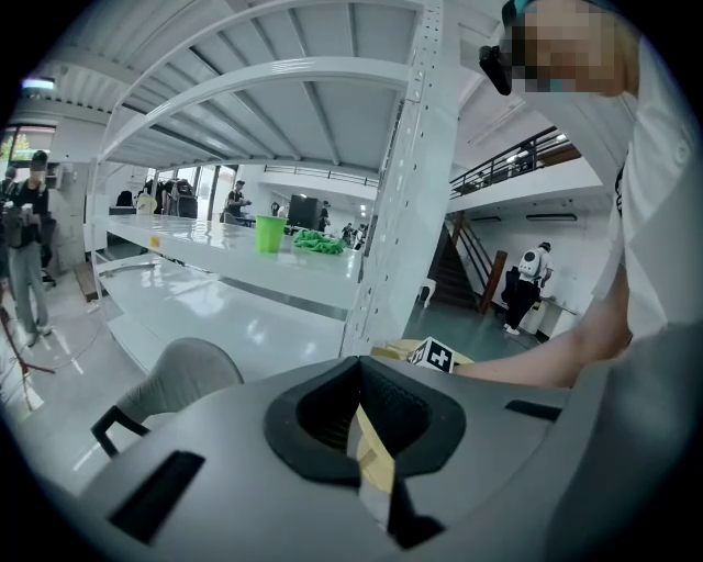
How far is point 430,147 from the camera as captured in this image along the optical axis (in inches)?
22.48

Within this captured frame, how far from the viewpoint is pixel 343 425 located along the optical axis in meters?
0.08

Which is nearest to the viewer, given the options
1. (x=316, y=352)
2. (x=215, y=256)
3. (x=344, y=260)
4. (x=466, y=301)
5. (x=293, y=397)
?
(x=293, y=397)

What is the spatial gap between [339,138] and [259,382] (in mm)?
711

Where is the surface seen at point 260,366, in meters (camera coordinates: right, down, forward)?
(-0.326, 0.315, 0.510)

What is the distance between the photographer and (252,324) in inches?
27.49

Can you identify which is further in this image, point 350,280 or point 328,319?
point 328,319

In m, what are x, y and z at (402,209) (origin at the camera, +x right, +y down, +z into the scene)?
(0.077, -0.106, 0.238)

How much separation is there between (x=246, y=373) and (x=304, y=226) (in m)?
2.19

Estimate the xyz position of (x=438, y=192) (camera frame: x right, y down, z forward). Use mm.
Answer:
(370, -366, 618)

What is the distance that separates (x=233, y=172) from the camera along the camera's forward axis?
3.66 metres

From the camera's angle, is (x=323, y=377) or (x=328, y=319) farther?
(x=328, y=319)

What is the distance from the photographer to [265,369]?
0.50 m

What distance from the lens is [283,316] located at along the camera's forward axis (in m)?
0.84

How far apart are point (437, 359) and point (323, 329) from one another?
65.1 centimetres

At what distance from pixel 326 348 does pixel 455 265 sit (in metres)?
3.89

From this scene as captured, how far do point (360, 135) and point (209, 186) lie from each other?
5188 mm

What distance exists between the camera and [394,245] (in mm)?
252

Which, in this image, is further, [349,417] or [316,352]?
[316,352]

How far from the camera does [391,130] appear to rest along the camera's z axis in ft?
1.23

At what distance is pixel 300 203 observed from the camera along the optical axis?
2.25m

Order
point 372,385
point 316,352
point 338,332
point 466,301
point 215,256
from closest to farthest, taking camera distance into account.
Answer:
1. point 372,385
2. point 215,256
3. point 316,352
4. point 338,332
5. point 466,301

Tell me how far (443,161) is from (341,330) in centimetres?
95.6
